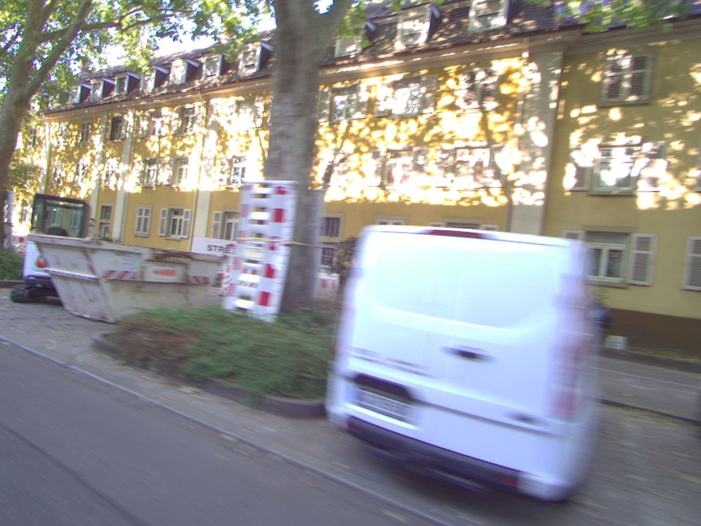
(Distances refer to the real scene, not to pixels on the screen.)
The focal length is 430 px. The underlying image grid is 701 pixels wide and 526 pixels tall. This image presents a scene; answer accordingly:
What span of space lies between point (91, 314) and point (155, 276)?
1337 mm

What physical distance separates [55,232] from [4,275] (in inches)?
148

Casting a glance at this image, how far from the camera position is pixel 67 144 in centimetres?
3119

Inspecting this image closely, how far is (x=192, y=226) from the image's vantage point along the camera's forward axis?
23.9 meters

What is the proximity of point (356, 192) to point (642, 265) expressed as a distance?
10716mm

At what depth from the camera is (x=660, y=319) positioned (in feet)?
46.0

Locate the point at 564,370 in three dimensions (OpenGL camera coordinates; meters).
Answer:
(1.33, -0.65, -2.75)

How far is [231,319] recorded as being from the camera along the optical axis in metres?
5.40

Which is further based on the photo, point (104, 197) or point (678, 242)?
point (104, 197)

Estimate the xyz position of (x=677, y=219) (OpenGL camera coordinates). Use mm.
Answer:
(10213, 1302, -14048)

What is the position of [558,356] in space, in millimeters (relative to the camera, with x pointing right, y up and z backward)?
(1312, -569, -2779)

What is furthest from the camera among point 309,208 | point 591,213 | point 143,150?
point 143,150

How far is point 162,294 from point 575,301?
797 cm

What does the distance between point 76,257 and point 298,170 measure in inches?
172

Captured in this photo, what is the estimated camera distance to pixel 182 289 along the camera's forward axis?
9163mm

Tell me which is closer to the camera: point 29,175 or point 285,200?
point 285,200

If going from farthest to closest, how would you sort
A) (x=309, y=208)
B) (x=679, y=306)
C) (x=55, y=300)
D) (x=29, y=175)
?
1. (x=29, y=175)
2. (x=679, y=306)
3. (x=55, y=300)
4. (x=309, y=208)

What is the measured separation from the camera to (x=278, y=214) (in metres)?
6.26

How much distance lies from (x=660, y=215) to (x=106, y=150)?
3041cm

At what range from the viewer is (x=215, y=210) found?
23.3 metres

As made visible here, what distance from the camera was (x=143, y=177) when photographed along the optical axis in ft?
87.5

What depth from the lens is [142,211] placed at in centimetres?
2632
